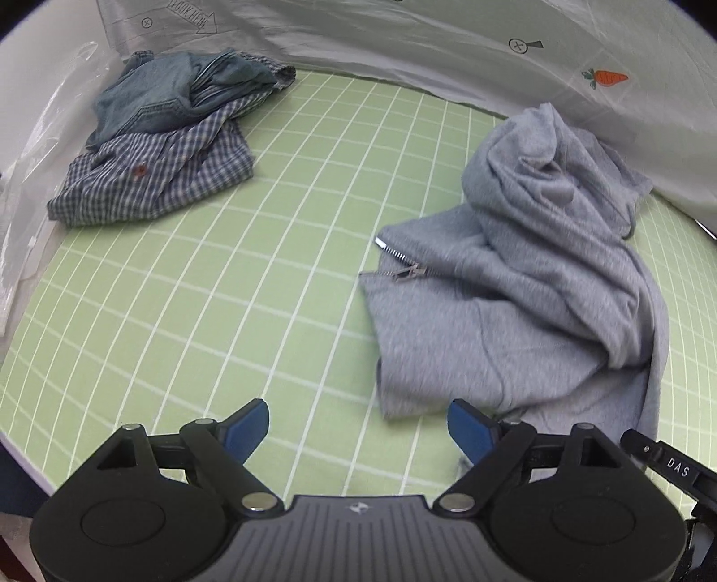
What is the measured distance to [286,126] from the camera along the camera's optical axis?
371 mm

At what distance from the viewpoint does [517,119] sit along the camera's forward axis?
0.799 feet

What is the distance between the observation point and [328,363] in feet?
0.825

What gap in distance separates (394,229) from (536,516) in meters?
0.272

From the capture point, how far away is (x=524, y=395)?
21.5cm

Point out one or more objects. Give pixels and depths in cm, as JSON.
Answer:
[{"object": "grey printed sheet", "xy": [403, 40], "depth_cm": 37.7}, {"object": "blue checked shirt", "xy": [157, 178], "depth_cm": 27.3}, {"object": "grey zip hoodie", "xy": [529, 285], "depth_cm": 22.5}, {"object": "green grid mat", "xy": [251, 277], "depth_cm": 27.8}, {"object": "denim garment", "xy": [170, 94], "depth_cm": 26.1}]

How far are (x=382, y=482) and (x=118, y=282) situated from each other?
30.5 cm

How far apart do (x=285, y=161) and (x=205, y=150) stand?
95mm

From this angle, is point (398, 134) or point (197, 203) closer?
point (197, 203)

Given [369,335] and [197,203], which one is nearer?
[369,335]

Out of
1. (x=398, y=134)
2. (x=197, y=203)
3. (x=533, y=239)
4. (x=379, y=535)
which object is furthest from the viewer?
(x=398, y=134)

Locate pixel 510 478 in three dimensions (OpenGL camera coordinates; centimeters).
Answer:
(3.8, -3.8, -7.1)

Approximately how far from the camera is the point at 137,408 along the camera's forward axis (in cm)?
22.6

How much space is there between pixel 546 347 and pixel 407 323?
0.368ft

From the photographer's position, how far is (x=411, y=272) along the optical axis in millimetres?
279

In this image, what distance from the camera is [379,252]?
29.5cm

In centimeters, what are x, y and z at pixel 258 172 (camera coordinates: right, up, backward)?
(-11.1, 17.0, -33.2)

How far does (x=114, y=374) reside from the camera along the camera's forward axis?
0.770 feet
